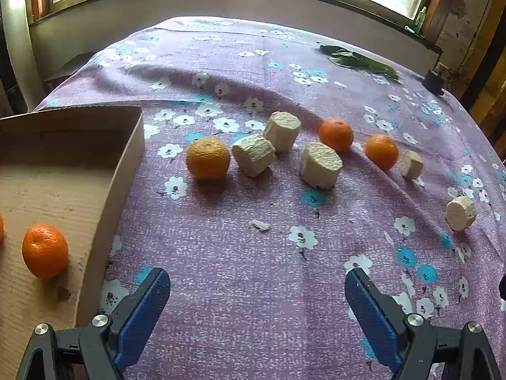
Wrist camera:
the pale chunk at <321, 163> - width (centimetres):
3.1
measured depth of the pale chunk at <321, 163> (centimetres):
17.1
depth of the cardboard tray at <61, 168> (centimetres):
15.2
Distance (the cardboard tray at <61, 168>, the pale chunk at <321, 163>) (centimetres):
22.2
